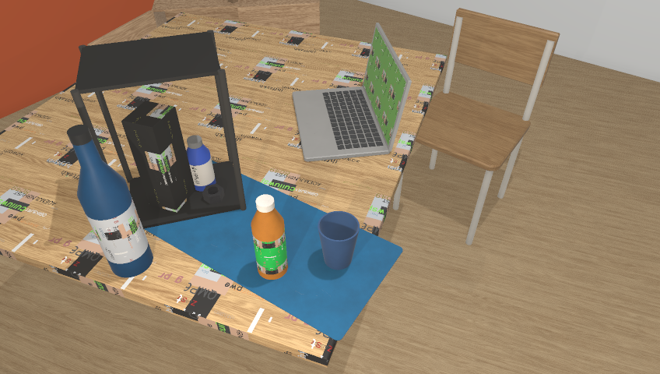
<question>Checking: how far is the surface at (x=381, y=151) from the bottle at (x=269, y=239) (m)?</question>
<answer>0.44 m.</answer>
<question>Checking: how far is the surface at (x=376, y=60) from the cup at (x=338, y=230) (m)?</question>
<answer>0.55 m.</answer>
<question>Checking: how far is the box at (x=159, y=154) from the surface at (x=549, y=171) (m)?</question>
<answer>2.22 m.</answer>
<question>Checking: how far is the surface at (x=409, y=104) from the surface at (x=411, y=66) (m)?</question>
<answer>0.22 m.</answer>
